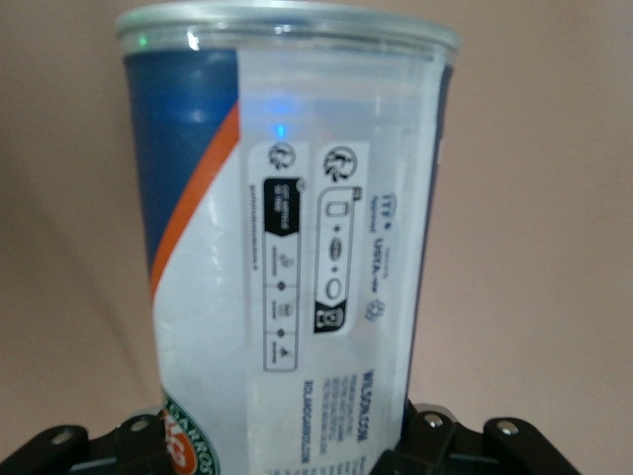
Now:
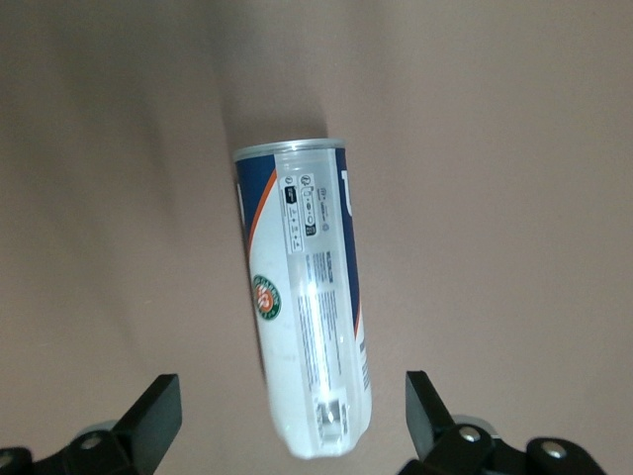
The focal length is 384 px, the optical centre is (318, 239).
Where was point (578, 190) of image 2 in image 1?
[464, 29]
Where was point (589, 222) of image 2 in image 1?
[491, 64]
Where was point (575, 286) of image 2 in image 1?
[495, 147]
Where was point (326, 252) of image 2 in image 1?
moved
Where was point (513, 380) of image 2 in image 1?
[445, 282]
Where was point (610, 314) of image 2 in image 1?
[554, 175]
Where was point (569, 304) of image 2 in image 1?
[493, 171]
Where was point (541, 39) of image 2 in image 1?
out of view
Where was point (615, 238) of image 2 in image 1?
[533, 78]
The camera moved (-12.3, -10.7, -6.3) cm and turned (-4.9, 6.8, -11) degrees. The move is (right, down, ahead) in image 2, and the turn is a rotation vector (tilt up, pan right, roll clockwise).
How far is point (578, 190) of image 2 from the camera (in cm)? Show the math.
Same point in image 1: (464, 29)
Lens distortion: small
Without the rotation = (464, 29) rotated by (4.9, -6.8, 11) degrees = (460, 23)
Parallax in y = 23 - 190 = -167 px
Pixels from centre = 23 - 239 = -216 px
Depth = (focal length * move down - pixels from centre * move ahead) / parallax = (384 * (-10.7) - (-216) * (-6.3)) / (-167) = (-4108.8 - 1360.8) / (-167) = -5469.6 / (-167) = 32.8 cm
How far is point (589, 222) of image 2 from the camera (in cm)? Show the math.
Same point in image 1: (491, 64)
Lens distortion: small
Without the rotation = (491, 64) rotated by (4.9, -6.8, 11) degrees = (477, 65)
Parallax in y = 65 - 222 = -157 px
Pixels from centre = 65 - 239 = -174 px
Depth = (focal length * move down - pixels from centre * move ahead) / parallax = (384 * (-10.7) - (-174) * (-6.3)) / (-157) = (-4108.8 - 1096.2) / (-157) = -5205 / (-157) = 33.2 cm
